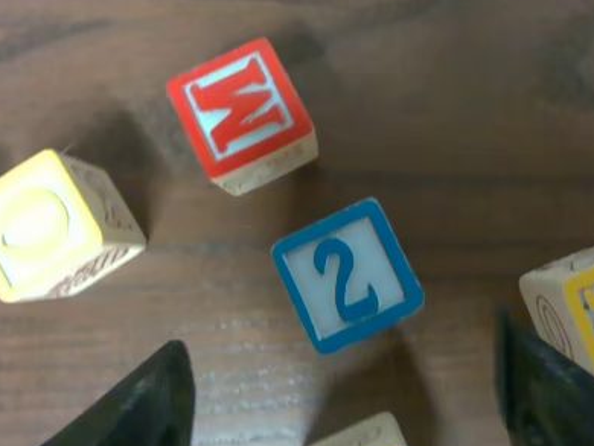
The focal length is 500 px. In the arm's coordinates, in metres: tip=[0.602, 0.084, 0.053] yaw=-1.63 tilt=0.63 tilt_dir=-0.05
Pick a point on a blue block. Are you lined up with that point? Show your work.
Blue block: at (341, 262)
Going straight down, the gripper lands at: (333, 352)
Gap right in the picture ~ 0.002 m
Gap up in the picture ~ 0.024 m
Picture right, in the arm's axes = (cos(yaw), sin(yaw)) = (cos(-1.63), sin(-1.63)) = (-0.059, -0.998)
Picture up, in the arm's axes = (-sin(yaw), cos(yaw)) = (0.998, -0.059)
Move = gap right * picture right + gap up * picture up = 0.002 * (-0.059, -0.998) + 0.024 * (0.998, -0.059) = (0.024, -0.003) m
Goal = tip + move = (0.602, 0.084) + (0.024, -0.003) = (0.626, 0.081) m
Distance to move = sqrt(0.024**2 + (-0.003)**2) = 0.024 m
Lined up (within 0.02 m)? 0.024 >= 0.02, so no
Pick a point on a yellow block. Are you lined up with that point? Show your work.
Yellow block: at (47, 224)
Going straight down, the gripper lands at: (333, 352)
Gap right in the picture ~ -0.071 m
Gap up in the picture ~ 0.033 m
Picture right, in the arm's axes = (cos(yaw), sin(yaw)) = (cos(-1.63), sin(-1.63)) = (-0.059, -0.998)
Picture up, in the arm's axes = (-sin(yaw), cos(yaw)) = (0.998, -0.059)
Move = gap right * picture right + gap up * picture up = -0.071 * (-0.059, -0.998) + 0.033 * (0.998, -0.059) = (0.037, 0.069) m
Goal = tip + move = (0.602, 0.084) + (0.037, 0.069) = (0.639, 0.153) m
Distance to move = sqrt(0.037**2 + 0.069**2) = 0.078 m
Lined up (within 0.02 m)? 0.078 >= 0.02, so no
